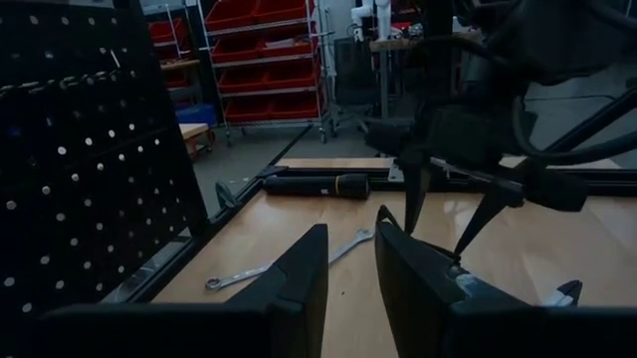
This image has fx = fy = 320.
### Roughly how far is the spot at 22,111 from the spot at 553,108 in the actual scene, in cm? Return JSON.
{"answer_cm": 446.7}

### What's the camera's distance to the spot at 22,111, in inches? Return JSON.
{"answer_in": 12.1}

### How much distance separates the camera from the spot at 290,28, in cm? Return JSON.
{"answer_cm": 323.5}

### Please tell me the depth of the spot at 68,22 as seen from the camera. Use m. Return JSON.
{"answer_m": 0.349}

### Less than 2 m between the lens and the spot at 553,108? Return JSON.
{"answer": false}

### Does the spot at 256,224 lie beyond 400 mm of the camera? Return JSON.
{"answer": true}

